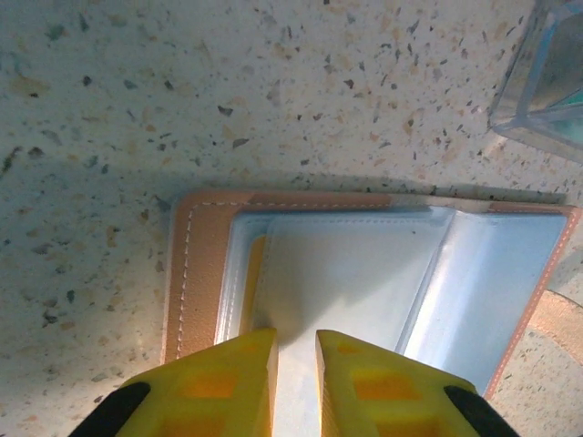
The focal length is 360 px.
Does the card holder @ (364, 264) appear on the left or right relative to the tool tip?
right
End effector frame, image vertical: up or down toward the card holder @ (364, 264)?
up
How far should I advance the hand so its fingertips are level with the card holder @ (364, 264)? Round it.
2 cm
